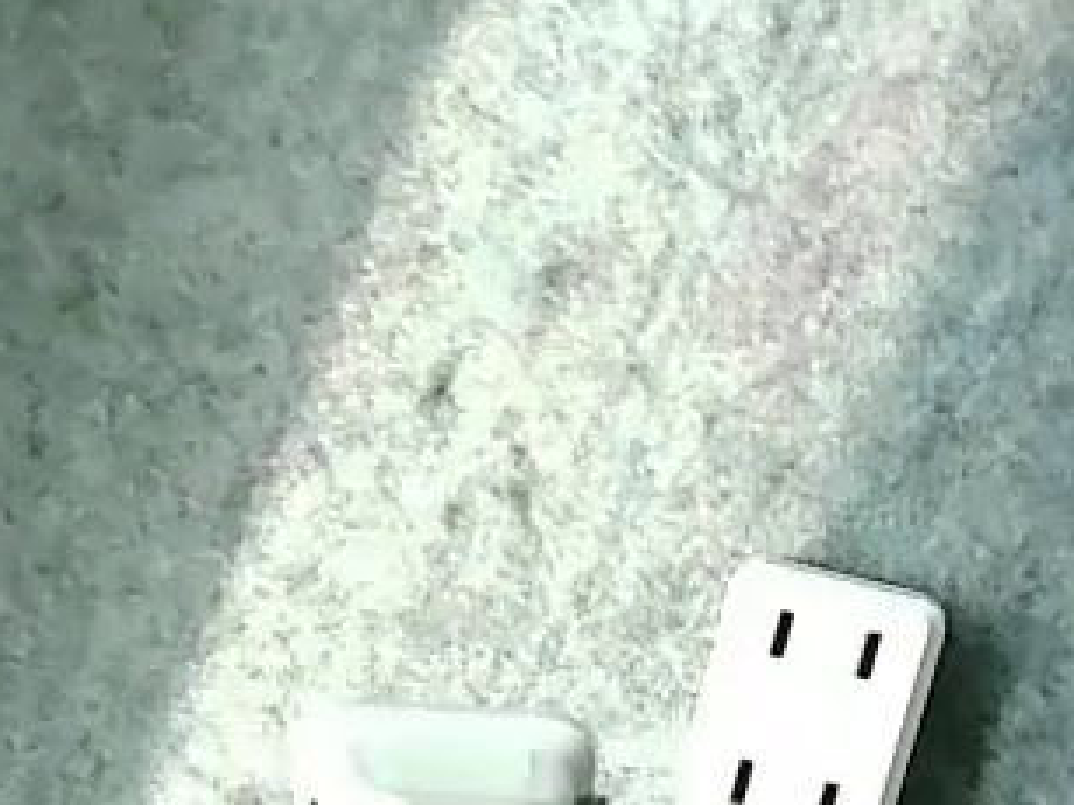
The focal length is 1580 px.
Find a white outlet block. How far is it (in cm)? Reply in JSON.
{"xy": [813, 740], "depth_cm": 21.7}
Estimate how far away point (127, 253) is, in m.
0.278
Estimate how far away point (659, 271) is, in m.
0.247
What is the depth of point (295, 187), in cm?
26.8
